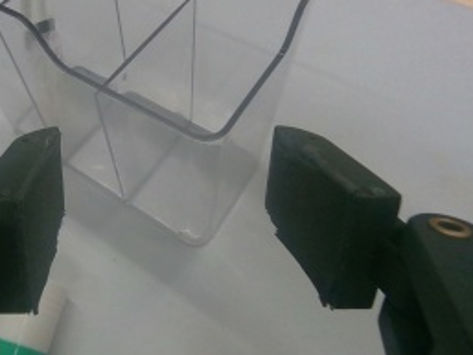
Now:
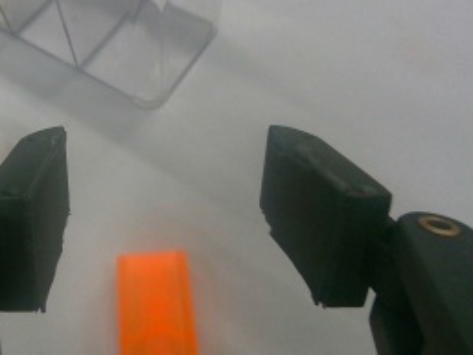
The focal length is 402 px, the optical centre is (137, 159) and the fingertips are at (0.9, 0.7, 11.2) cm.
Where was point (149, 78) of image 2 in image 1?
[197, 213]
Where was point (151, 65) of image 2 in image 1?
[199, 199]
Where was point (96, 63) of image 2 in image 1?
[143, 195]
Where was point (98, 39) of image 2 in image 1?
[145, 170]
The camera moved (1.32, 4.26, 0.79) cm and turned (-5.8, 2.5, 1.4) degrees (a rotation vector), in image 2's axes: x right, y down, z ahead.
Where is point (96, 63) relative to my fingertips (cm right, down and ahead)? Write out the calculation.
Match in image 1: (143, 195)
Lens distortion: small
Corrected for the turn = (143, 195) rotated by (5.8, -2.5, -1.4) degrees = (126, 154)
Shift in y = 154 − 63 = 91 px
Pixels from centre = 154 − 159 = -5 px
Depth = (focal length × move down − pixels from centre × move ahead) ÷ shift = (402 × 4.26 − (-5) × 0.79) ÷ 91 = (1712.52 − (-3.95)) ÷ 91 = 1716.47 ÷ 91 = 18.9 cm
Right of the camera = (x − centre x) × depth ÷ focal length = (96 − 137) × 18.9 ÷ 402 = -1.9 cm
Down from the camera = (y − centre y) × depth ÷ focal length = (63 − 159) × 18.9 ÷ 402 = -4.5 cm
From the fingertips = (right, down, depth) − fingertips = (-1.9, -4.5, 18.9) − (0.9, 0.7, 11.2) = (-2.8, -5.2, 7.7) cm
Between the fingers? no
